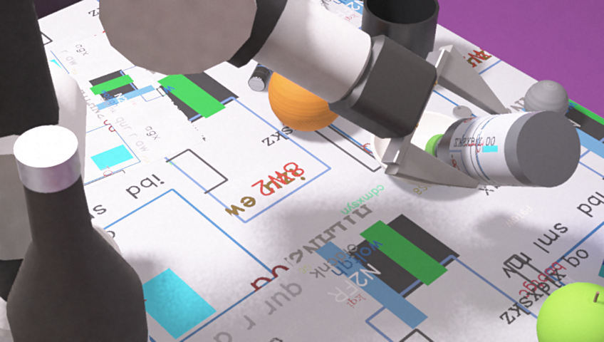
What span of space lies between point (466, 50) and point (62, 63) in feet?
1.394

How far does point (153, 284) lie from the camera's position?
0.813m

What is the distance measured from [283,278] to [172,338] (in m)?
0.106

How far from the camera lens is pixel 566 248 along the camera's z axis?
33.72 inches

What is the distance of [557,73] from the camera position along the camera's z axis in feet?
7.908

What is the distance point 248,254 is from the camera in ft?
2.757

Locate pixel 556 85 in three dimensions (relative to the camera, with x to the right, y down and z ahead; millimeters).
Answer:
(244, -82, 956)

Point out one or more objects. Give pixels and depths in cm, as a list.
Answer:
- bottle (511,149): 68.0 cm

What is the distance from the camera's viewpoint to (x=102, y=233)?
0.806m

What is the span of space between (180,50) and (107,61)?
1.334ft

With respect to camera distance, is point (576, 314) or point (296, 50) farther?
point (576, 314)

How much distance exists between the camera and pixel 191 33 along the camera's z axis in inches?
25.09

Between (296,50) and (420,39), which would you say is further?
(420,39)

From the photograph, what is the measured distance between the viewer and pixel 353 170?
92.1cm

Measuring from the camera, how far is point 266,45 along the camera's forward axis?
66.8 cm

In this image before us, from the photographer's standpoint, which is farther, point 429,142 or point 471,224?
point 471,224

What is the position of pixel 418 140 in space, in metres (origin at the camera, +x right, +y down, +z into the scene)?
(0.111, -0.029, 0.947)

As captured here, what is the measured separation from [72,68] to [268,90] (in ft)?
0.727
